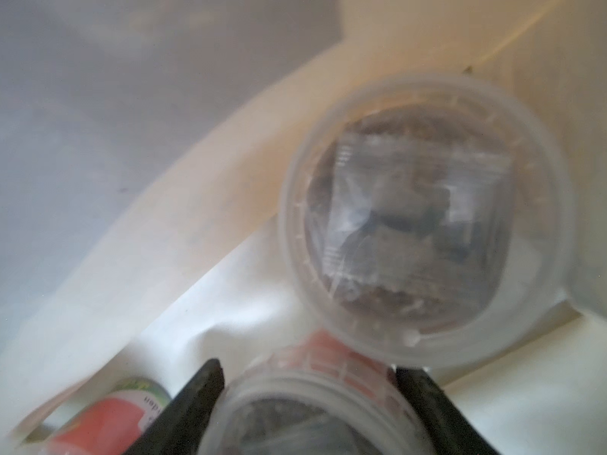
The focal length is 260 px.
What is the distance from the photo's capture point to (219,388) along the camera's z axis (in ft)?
0.29

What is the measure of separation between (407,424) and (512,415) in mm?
80

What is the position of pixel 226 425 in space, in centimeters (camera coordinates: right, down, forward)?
(-2.1, 5.1, 7.1)

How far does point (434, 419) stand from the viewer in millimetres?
67

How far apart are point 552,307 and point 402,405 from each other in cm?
8.4

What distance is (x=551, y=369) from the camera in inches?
4.09

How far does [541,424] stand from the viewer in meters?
0.10

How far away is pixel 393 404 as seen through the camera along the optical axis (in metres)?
0.07

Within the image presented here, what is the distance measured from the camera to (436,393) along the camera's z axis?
0.239 feet

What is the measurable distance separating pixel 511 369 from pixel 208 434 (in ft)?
0.40

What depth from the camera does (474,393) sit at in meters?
0.11

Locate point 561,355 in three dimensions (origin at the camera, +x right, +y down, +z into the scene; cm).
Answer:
(10.6, 4.9, 10.2)

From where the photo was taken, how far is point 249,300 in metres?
0.15

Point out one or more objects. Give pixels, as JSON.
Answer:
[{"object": "bigger clear jar", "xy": [425, 220]}, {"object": "red-banded jar", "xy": [321, 417]}]

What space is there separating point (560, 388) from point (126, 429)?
0.21 metres
